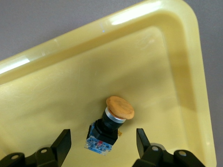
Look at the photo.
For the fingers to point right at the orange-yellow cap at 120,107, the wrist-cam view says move up.
